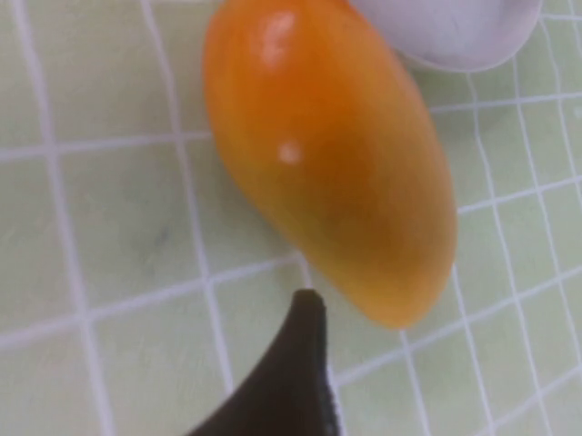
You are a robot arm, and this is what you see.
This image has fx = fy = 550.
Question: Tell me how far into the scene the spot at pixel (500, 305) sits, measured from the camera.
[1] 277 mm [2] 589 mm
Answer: 1

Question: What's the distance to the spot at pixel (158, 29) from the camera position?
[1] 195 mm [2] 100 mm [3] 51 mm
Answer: 1

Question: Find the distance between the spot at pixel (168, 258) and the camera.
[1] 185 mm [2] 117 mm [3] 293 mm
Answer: 1

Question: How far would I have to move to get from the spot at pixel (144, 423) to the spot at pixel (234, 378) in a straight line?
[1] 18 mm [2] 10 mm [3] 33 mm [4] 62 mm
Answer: 3

